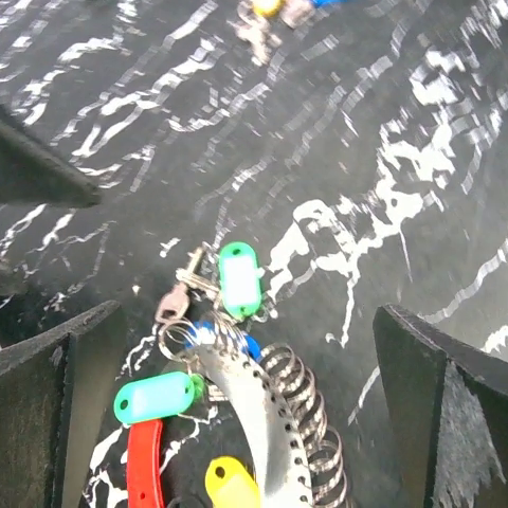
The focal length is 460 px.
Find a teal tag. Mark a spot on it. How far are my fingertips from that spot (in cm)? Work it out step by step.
Where the fingertips would meet: at (247, 313), depth ≈ 14.9 cm
Teal tag: at (238, 261), depth ≈ 28.0 cm
Ahead = object depth - fingertip depth = 28.0 - 14.9 = 13.1 cm
Right of the fingertips ≈ -1.2 cm
Down from the fingertips ≈ -1.6 cm
Distance = sqrt(ahead^2 + right^2 + down^2) = sqrt(13.1^2 + (-1.2)^2 + (-1.6)^2) = 13.3 cm
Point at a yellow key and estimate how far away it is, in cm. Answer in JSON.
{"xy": [232, 487], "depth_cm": 22.4}
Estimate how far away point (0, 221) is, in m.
0.372
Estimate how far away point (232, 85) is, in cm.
35.3
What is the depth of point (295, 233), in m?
0.280
